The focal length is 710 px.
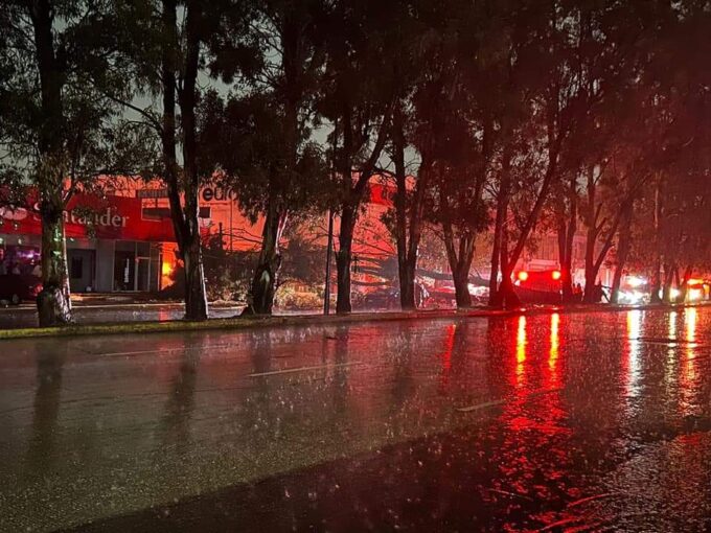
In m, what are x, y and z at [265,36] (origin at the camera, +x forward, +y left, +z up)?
(21.81, 2.77, 7.06)

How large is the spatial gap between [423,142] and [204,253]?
44.0 feet

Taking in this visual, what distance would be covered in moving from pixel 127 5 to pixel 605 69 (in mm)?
20529

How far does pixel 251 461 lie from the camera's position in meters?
6.28

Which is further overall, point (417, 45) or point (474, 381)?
point (417, 45)

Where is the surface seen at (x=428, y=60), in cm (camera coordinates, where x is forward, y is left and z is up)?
(2462, -251, 713)

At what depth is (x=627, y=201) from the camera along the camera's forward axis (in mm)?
38312

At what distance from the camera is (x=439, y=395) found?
9609mm

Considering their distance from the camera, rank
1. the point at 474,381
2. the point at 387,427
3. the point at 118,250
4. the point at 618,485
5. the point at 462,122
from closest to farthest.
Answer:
the point at 618,485 → the point at 387,427 → the point at 474,381 → the point at 462,122 → the point at 118,250

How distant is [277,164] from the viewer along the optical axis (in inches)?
803

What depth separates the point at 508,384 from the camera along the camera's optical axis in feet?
35.0

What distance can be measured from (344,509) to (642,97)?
3051 cm

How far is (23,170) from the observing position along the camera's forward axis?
16.8 metres

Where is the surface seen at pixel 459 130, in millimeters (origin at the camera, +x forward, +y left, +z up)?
(27281, -3982, 5223)

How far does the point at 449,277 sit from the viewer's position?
2066 inches

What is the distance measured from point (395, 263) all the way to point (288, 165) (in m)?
28.5

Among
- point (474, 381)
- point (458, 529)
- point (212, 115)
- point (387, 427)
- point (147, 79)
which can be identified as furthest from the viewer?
point (212, 115)

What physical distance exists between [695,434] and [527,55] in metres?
22.9

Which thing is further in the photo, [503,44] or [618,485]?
[503,44]

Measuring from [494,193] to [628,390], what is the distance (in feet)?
76.3

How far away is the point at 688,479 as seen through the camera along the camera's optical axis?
19.7 ft

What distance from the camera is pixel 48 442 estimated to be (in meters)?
6.81

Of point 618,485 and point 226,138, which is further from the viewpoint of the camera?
point 226,138
